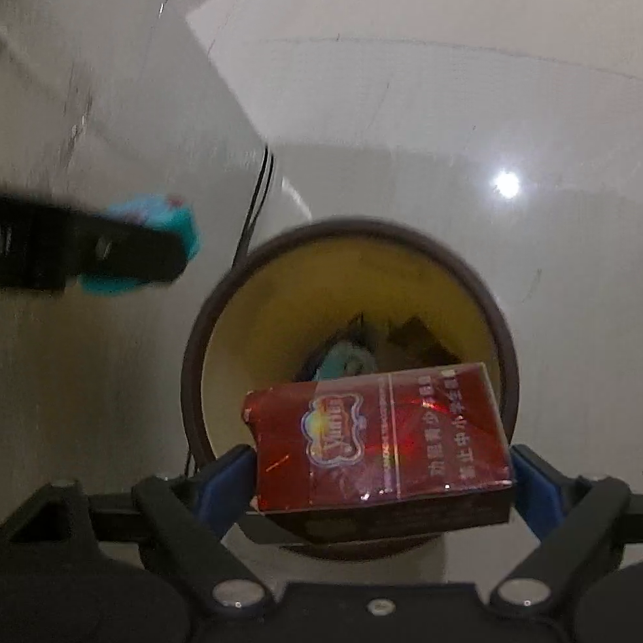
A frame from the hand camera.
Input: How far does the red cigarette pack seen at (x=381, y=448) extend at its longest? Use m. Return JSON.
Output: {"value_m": 0.069}
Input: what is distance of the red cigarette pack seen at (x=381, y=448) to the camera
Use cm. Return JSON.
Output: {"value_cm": 12.7}
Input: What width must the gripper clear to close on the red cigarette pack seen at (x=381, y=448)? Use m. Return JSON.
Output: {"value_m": 0.047}
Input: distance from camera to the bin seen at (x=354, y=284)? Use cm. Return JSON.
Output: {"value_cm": 46.1}
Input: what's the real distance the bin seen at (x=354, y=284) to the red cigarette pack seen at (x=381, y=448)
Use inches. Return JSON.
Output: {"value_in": 13.5}
